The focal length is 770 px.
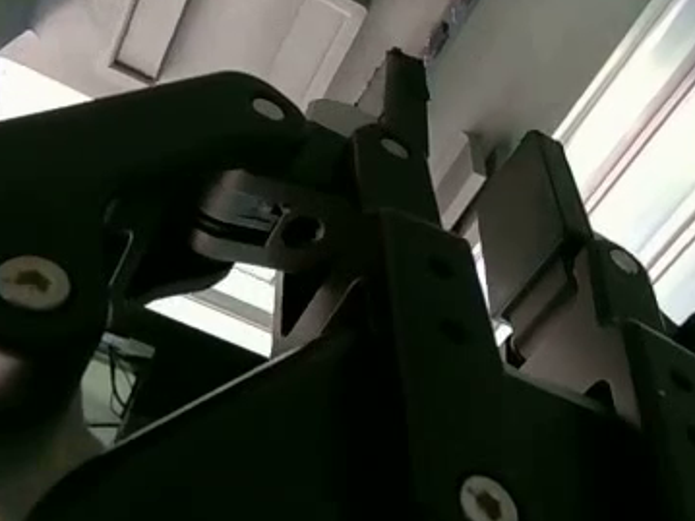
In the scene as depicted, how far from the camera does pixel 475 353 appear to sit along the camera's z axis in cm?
8.3

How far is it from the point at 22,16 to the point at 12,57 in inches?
1.01

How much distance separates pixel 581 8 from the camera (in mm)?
217

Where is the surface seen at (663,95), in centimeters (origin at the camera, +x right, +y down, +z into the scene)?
(10.2, -5.3, 23.8)

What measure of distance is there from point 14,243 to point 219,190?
33mm

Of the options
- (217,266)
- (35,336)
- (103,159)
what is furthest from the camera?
(217,266)

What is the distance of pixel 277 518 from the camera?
67mm

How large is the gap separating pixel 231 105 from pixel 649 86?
0.569 ft

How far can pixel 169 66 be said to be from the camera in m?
0.24

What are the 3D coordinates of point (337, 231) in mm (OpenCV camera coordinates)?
(-1, -4, 109)

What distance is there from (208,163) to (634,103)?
0.600 ft

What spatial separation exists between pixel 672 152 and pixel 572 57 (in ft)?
0.18

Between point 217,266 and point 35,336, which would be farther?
point 217,266

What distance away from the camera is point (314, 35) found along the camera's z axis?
220 millimetres

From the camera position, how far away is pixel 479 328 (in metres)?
0.09

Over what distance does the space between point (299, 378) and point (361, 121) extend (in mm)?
61

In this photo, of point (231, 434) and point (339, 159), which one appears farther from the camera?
point (339, 159)

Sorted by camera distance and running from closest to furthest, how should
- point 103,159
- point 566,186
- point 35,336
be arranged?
1. point 35,336
2. point 103,159
3. point 566,186

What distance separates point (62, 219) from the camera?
0.08 metres

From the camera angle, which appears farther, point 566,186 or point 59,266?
point 566,186

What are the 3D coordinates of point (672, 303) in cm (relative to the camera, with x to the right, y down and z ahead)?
(12.5, 1.6, 28.8)

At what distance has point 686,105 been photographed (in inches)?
9.42

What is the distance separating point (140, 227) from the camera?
98 millimetres
